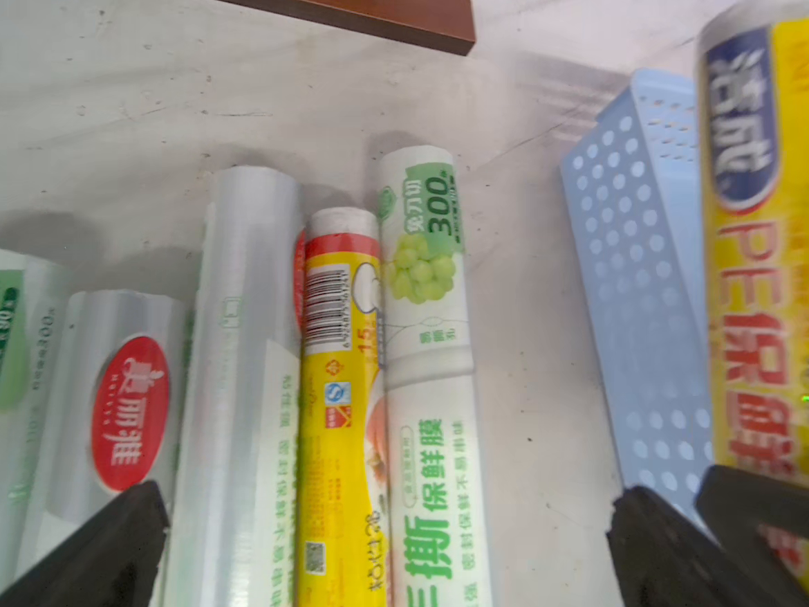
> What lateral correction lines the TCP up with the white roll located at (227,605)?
2.4in to the left
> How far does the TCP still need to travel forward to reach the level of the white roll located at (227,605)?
1.3in
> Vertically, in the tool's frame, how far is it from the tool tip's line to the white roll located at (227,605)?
3.8in down
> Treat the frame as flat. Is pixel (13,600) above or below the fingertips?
below
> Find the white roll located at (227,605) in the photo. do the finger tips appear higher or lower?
higher
